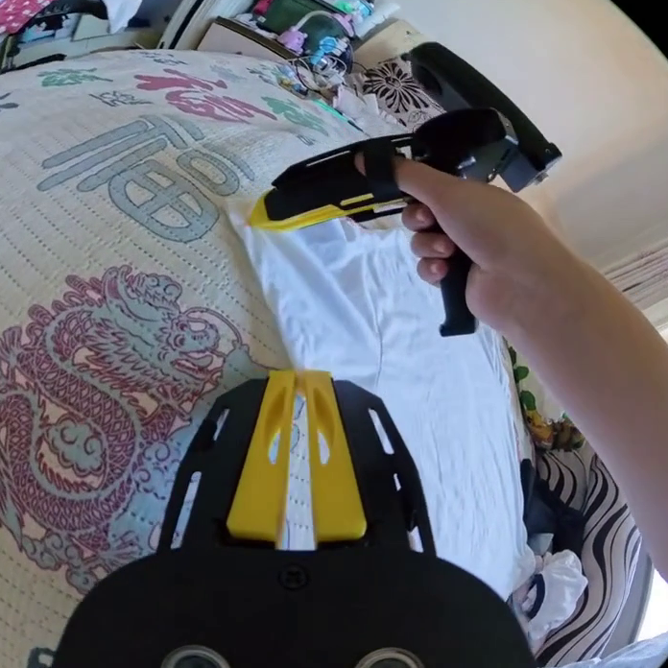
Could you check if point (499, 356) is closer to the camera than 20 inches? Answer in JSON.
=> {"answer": false}
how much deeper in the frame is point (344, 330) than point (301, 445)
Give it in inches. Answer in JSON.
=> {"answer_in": 3.1}
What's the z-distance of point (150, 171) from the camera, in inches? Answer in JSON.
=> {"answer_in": 6.5}
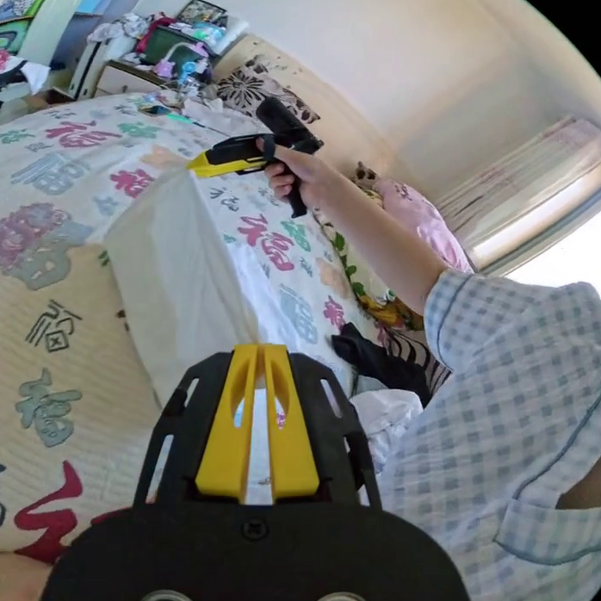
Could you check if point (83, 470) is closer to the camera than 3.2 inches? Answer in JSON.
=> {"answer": false}
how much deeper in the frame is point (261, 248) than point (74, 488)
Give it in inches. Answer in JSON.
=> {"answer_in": 21.4}
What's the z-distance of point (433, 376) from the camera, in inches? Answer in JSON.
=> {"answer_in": 28.4}
